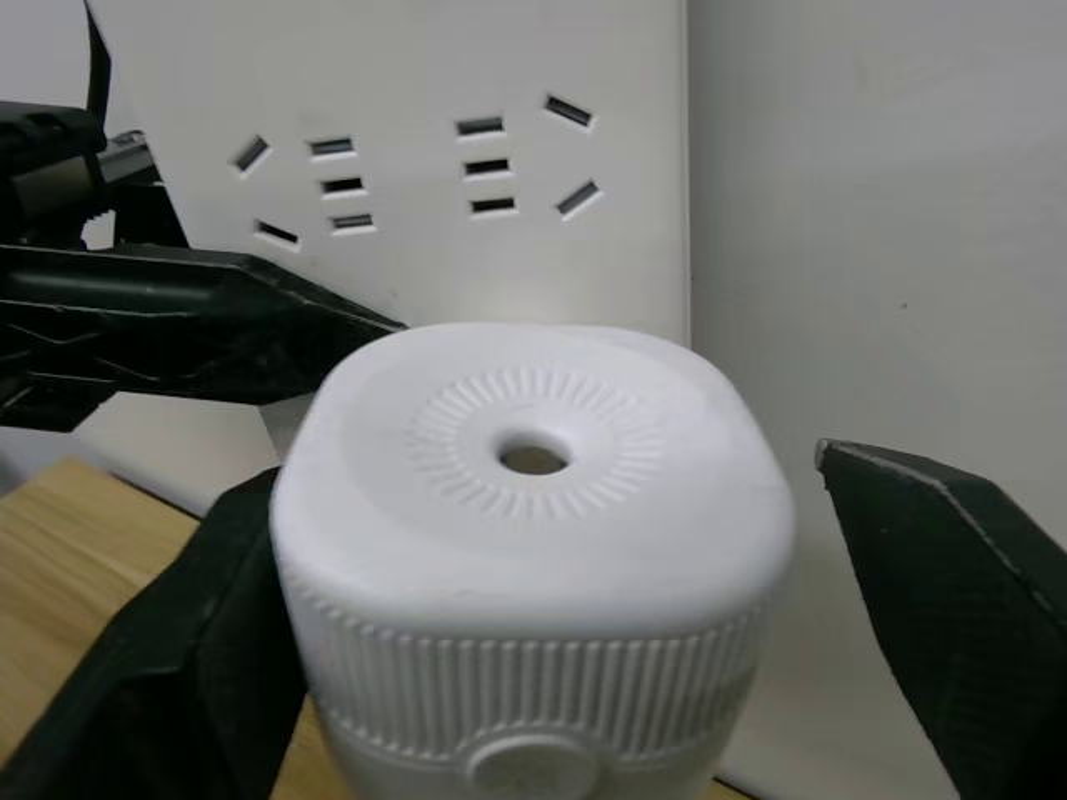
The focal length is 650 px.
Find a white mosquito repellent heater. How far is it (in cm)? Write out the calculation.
Location: (534, 532)
Endpoints: (277, 561), (789, 561)
Apparent size = 789 - 277 = 512 px
True size ≈ 5.1 cm
Distance from the camera = focal length * true size / apparent size = 650 * 5.1 / 512 = 6.5 cm
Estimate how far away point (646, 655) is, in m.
0.06
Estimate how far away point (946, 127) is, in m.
0.11
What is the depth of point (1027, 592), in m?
0.06
